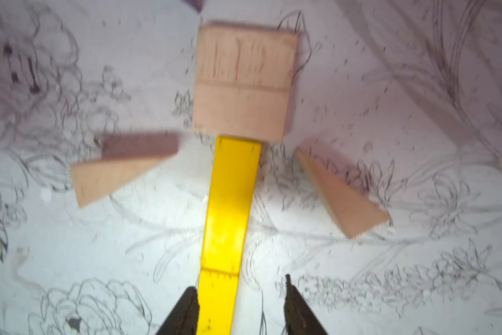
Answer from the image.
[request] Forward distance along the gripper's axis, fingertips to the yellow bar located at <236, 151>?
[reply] 2.7 in
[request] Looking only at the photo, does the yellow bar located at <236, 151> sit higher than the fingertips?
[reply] yes
